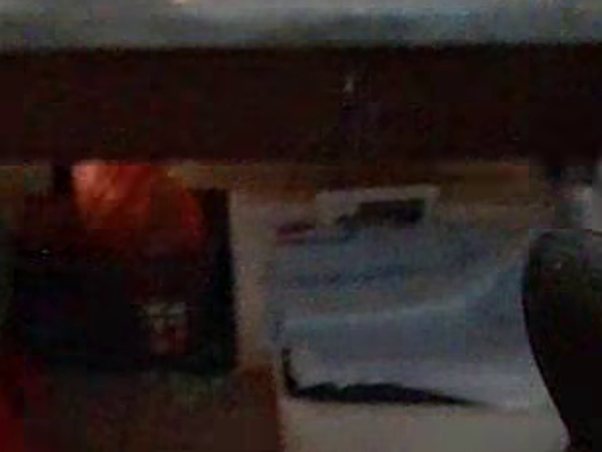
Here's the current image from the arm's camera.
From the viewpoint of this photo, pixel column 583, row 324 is 0.093 m away.
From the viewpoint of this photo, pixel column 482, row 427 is 0.843 m away.
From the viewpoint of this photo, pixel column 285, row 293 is 0.855 m away.
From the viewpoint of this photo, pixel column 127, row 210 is 0.963 m away.
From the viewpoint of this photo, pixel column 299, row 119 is 0.346 m away.
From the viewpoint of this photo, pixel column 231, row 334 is 1.085 m away.
